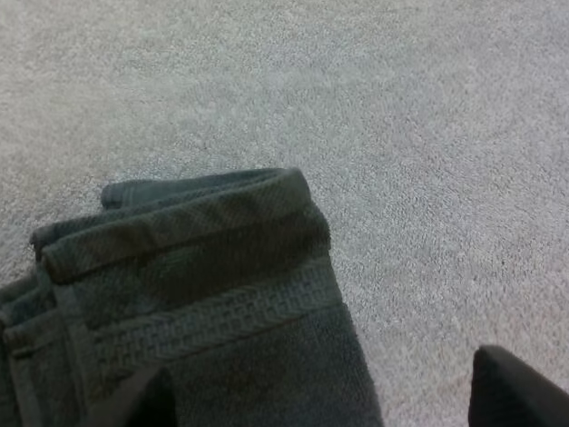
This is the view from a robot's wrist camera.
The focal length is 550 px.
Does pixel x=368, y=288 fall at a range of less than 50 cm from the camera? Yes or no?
Yes
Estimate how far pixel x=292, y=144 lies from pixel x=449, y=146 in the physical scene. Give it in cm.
~9.2 cm
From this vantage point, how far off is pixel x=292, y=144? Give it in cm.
The depth is 31.6 cm.
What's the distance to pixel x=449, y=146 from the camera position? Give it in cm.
About 32.3 cm.
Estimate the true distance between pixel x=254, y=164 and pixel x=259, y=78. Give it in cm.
Just about 5.4 cm.
